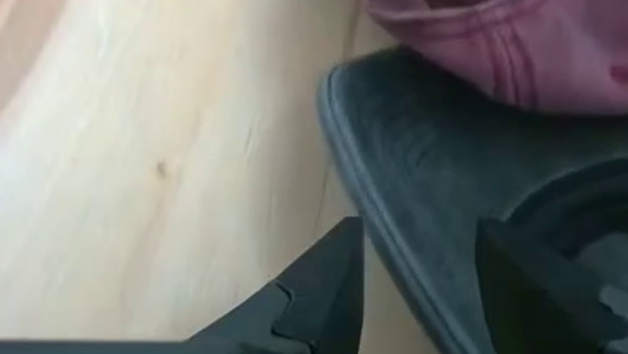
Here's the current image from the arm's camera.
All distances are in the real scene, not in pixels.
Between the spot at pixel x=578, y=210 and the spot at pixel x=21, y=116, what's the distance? It's about 7.2 in.
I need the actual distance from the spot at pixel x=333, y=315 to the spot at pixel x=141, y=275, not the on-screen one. 3.6 in
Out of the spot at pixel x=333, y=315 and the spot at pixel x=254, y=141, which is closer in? That's the spot at pixel x=333, y=315.
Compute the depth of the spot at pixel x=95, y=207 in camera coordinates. Estimated at 5.8 in.
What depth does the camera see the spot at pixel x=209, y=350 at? Roughly 1.5 in from the viewpoint.
